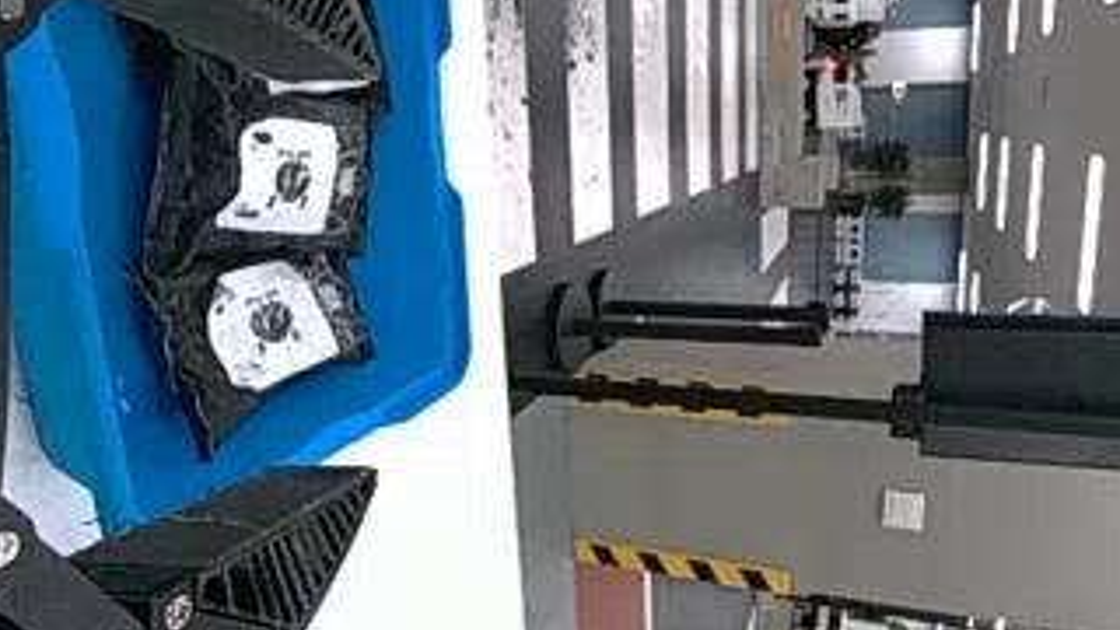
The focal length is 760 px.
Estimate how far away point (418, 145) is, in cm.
44.1
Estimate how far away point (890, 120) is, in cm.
1196.7
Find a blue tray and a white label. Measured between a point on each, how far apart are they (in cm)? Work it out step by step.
Blue tray: at (418, 348), depth ≈ 46.3 cm
White label: at (271, 330), depth ≈ 35.4 cm
Gap across the image ≈ 4.1 cm
Depth gap = 46.3 - 35.4 = 10.9 cm
Distance = sqrt(gap across the image^2 + depth gap^2) = sqrt(4.1^2 + 10.9^2) = 11.6 cm
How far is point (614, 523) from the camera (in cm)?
274.3
